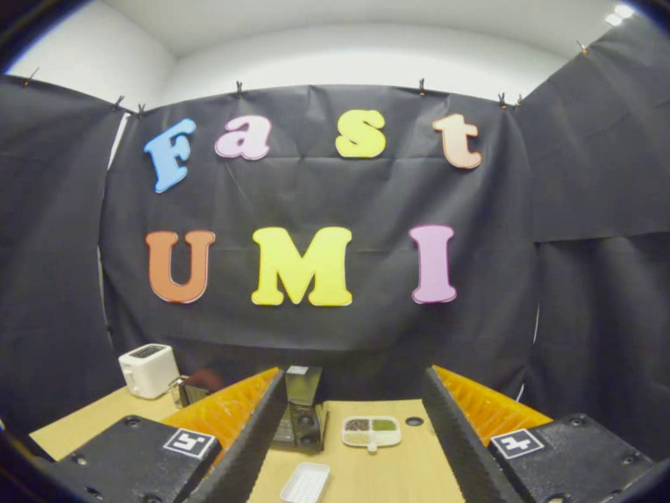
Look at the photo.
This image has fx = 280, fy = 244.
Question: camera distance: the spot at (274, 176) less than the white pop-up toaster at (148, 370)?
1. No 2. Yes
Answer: 1. No

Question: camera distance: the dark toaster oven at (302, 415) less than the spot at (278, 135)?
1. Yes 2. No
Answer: 1. Yes

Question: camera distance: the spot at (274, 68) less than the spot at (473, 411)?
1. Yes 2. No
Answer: 2. No

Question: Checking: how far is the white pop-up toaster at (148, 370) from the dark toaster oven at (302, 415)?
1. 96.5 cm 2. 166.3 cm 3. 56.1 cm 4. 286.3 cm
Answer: 3. 56.1 cm

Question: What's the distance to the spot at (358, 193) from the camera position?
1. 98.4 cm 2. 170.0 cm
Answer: 1. 98.4 cm

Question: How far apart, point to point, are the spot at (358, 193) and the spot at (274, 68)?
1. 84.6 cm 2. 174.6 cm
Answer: 1. 84.6 cm

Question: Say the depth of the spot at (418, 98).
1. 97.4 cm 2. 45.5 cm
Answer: 1. 97.4 cm

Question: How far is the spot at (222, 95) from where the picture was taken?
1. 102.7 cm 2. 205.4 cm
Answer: 1. 102.7 cm

